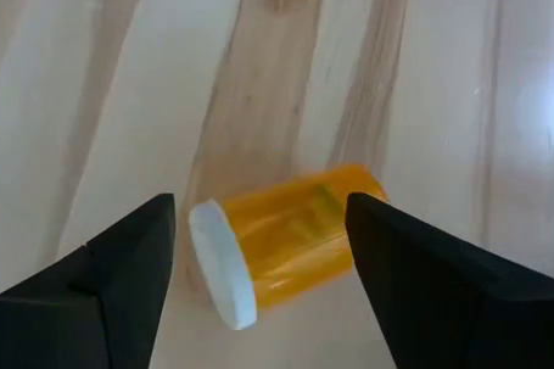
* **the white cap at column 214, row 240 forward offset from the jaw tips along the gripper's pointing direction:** 0.5 inches
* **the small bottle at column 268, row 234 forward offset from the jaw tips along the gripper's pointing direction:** 0.6 inches
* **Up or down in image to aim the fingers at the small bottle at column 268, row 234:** down
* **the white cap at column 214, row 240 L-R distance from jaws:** left by 0.6 inches
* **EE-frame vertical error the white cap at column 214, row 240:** down by 0.7 inches
